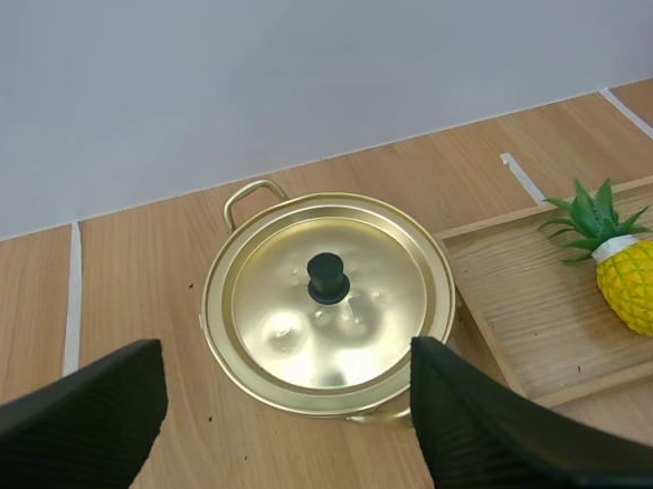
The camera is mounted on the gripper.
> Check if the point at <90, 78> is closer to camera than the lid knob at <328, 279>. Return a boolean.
False
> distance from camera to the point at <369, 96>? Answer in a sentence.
The depth of the point at <369, 96> is 0.432 metres.
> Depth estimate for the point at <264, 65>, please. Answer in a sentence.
Measured from the camera, the point at <264, 65> is 0.376 metres away.
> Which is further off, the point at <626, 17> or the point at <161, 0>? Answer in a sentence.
In this photo, of the point at <626, 17> and the point at <161, 0>, the more distant one is the point at <626, 17>.
